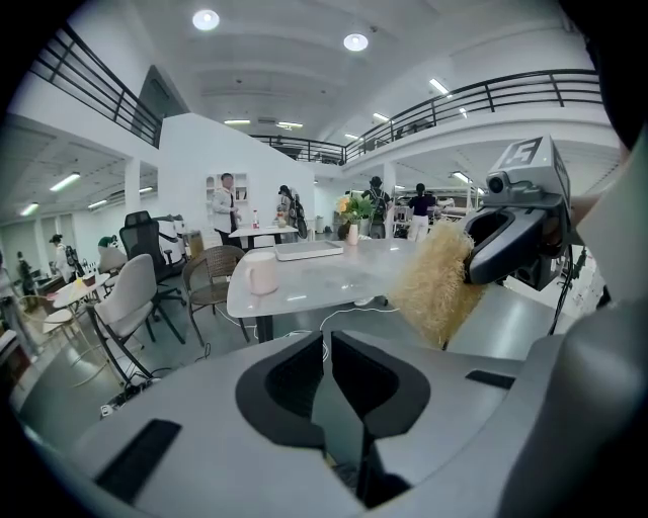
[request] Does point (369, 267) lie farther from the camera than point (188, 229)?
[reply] no
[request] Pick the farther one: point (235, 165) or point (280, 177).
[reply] point (280, 177)
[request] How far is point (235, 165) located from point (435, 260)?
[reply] 12.7ft
